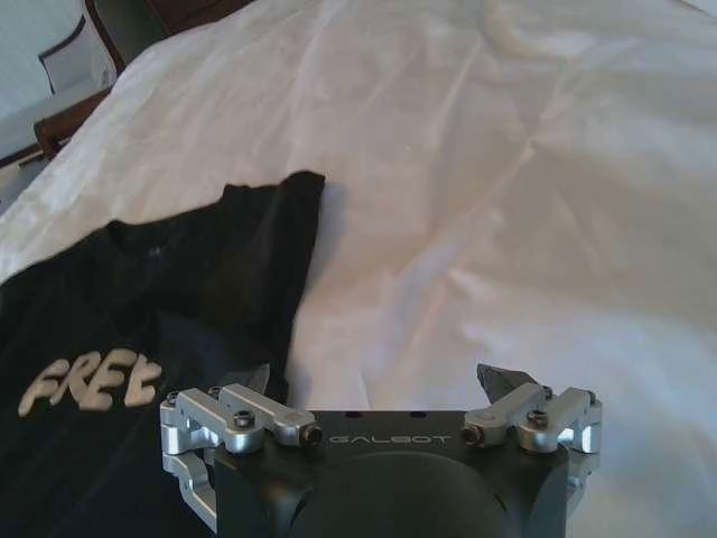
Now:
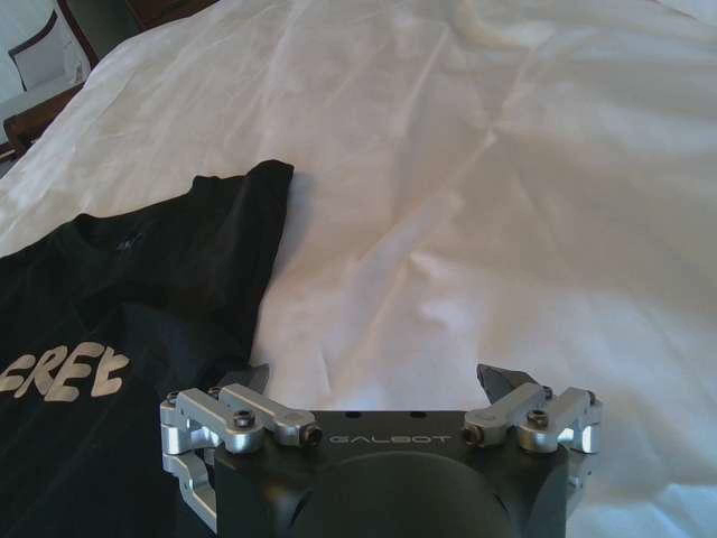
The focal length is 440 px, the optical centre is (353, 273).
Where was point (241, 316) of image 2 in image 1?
[275, 329]
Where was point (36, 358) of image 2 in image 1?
[70, 363]
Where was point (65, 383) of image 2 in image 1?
[99, 391]
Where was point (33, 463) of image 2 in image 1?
[70, 470]
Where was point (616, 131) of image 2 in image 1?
[663, 147]
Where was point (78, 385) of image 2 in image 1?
[112, 392]
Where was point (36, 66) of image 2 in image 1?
[64, 70]
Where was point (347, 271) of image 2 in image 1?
[384, 286]
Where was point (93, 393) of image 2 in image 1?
[127, 402]
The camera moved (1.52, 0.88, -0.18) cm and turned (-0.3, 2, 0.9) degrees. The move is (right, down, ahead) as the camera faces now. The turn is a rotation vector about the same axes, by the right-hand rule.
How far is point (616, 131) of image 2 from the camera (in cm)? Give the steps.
Same point in image 1: (663, 147)
Lens distortion: small
Corrected for the turn = (663, 147) rotated by (0.3, -2, -0.9) degrees = (639, 143)
Parallax in x = 639 - 616 = 23 px
Pixels from centre = 639 - 353 = 286 px
Depth = (focal length * move right - pixels from centre * move ahead) / parallax = (440 * 1.52 - 286 * (-0.18)) / 23 = (668.8 - (-51.48)) / 23 = 720.28 / 23 = 31.3 cm
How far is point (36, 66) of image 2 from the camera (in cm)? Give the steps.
Same point in image 1: (64, 70)
Lens distortion: small
Corrected for the turn = (64, 70) rotated by (0.3, -2, -0.9) degrees = (37, 67)
Parallax in x = 37 - 36 = 1 px, too small to triangulate
Depth: about 308.3 cm
